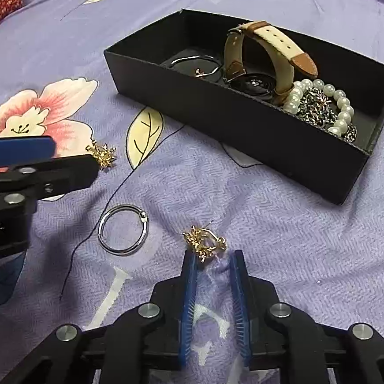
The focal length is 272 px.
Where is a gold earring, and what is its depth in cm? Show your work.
Pixel: (204, 242)
Edge pixels: (191, 250), (216, 234)
Size in pixels = sqrt((216 - 191)**2 + (250 - 234)**2) = 30 px
True size ~ 1.4 cm
Distance = focal length * true size / size in pixels = 272 * 1.4 / 30 = 12.7 cm
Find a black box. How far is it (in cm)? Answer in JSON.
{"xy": [257, 133], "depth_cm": 14.1}
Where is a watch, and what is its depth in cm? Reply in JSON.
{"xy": [259, 63], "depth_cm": 20.8}
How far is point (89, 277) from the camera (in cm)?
12.5
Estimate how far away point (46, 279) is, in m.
0.125
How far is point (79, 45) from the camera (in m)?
0.270
